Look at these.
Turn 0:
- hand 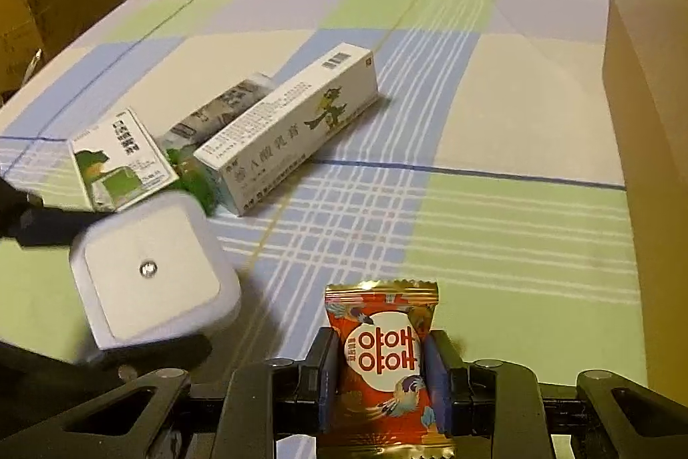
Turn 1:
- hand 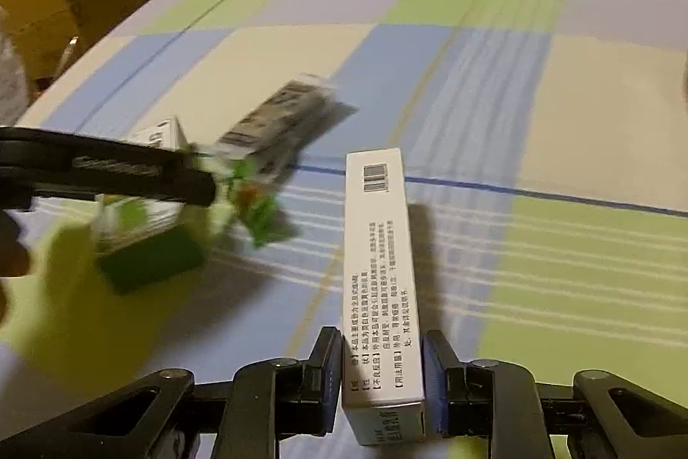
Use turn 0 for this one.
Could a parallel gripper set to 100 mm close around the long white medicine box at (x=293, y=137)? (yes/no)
Yes.

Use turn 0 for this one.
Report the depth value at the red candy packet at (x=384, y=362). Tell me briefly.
The depth of the red candy packet at (x=384, y=362) is 138 mm.

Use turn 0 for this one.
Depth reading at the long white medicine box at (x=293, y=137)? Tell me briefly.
From the lens, the long white medicine box at (x=293, y=137) is about 283 mm away.

